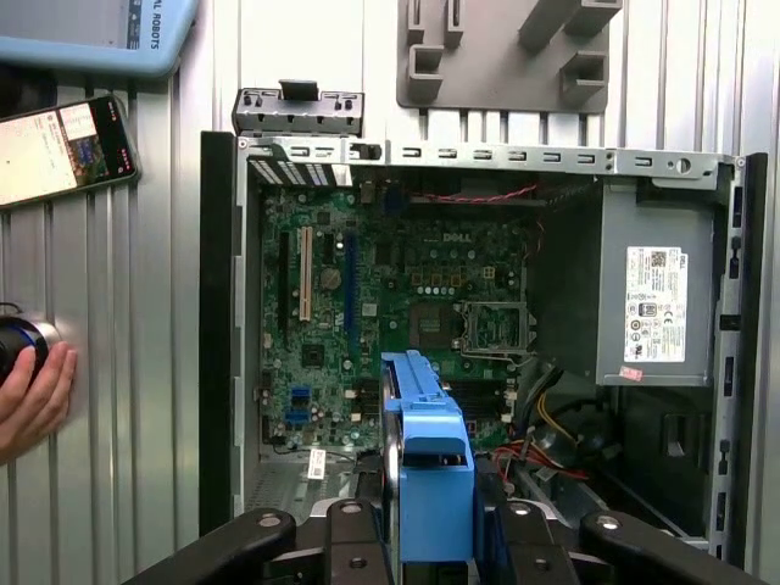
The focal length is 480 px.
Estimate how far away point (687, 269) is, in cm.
32.1
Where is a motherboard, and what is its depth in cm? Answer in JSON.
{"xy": [372, 273], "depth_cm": 45.4}
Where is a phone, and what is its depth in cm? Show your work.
Position in the image: (74, 146)
Endpoints: (52, 109), (71, 192)
Size in pixels = √((71 - 52)² + (192 - 109)²) = 85 px
Real size ≈ 7.7 cm
Depth = focal length · real size / size in pixels = 480 · 7.7 / 85 = 43.5 cm
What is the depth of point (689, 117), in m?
0.478
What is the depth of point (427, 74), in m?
0.422
